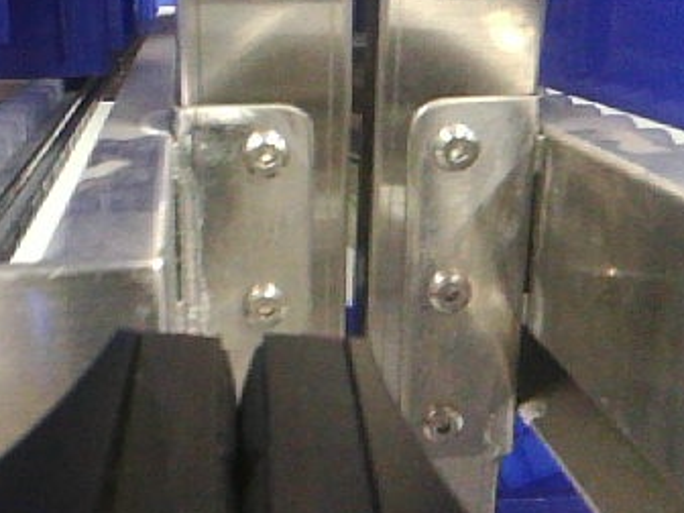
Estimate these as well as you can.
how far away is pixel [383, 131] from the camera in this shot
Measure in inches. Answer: I'd estimate 11.4 inches.
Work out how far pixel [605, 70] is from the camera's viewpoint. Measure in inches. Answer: The depth is 19.4 inches.
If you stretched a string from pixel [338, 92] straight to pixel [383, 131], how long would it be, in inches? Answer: Roughly 0.7 inches in a straight line.
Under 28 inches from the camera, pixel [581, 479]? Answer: yep
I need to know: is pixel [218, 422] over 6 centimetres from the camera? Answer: yep
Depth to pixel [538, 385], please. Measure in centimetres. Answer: The camera is 33.4 centimetres from pixel [538, 385].
